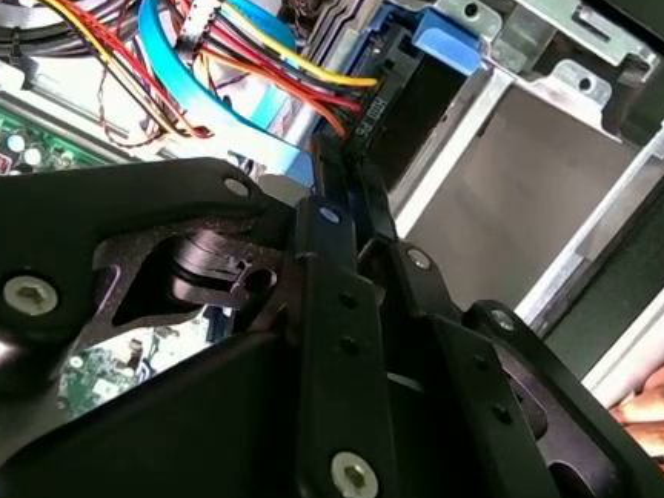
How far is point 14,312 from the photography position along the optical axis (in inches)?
2.58

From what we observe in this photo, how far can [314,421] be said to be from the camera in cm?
7.0

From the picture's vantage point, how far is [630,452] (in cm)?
10.0

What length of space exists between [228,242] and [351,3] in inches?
5.04

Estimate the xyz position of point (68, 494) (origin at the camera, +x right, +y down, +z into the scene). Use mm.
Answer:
(-25, 23, 58)

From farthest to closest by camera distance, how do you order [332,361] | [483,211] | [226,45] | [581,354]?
[483,211], [581,354], [226,45], [332,361]

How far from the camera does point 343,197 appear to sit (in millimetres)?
137

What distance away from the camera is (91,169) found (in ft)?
0.306

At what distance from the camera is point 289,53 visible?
0.482 feet

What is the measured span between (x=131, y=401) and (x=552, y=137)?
21.0 centimetres

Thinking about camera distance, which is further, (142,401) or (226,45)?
(226,45)

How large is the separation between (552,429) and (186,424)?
67 mm

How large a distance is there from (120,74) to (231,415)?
0.184 meters

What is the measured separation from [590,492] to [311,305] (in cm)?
5.4

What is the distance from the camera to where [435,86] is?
16.0 cm

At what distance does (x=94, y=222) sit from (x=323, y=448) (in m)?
0.044

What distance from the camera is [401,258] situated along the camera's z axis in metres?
0.124

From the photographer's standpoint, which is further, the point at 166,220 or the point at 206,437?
the point at 166,220

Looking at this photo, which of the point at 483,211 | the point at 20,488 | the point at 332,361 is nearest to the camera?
the point at 20,488

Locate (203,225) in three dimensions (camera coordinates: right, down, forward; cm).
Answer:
(-2.2, -0.4, 10.3)

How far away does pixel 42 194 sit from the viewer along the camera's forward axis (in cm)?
8.3

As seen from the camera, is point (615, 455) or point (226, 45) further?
point (226, 45)

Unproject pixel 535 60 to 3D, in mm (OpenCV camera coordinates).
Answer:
(53, -49, 160)
